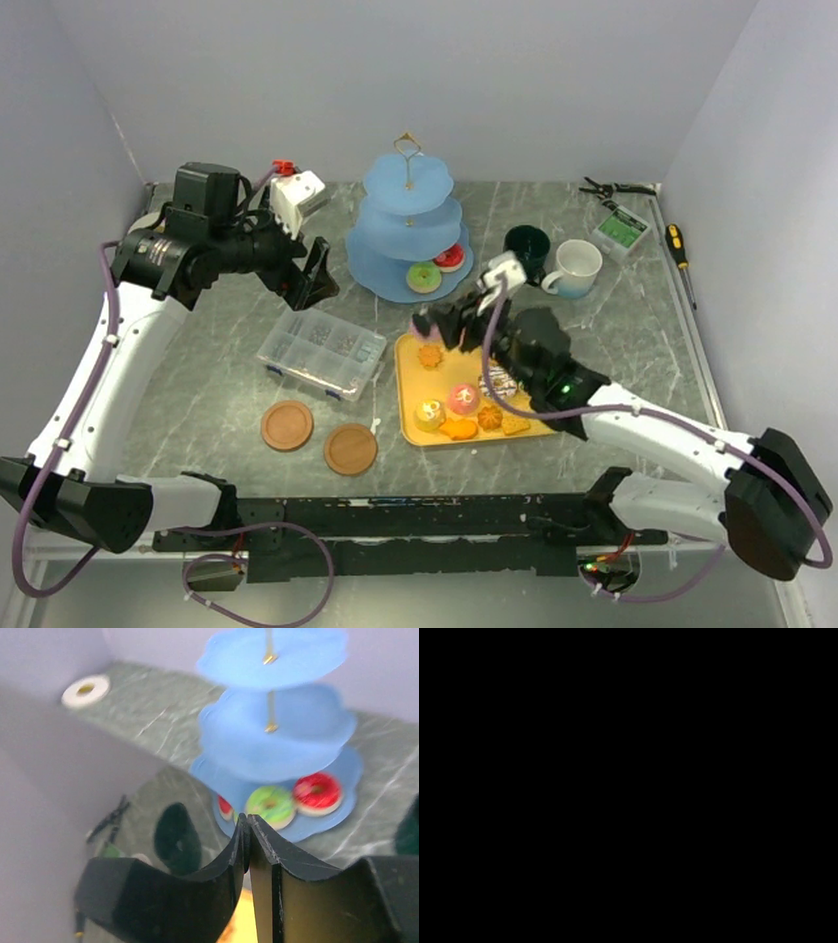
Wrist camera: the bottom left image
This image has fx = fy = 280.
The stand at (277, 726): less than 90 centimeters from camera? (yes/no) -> yes
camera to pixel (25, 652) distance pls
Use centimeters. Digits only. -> 64.3
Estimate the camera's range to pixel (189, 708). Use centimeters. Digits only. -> 61.7
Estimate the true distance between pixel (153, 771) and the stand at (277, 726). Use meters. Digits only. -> 0.242
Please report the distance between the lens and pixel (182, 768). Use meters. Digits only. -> 0.510
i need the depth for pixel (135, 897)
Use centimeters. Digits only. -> 4.5
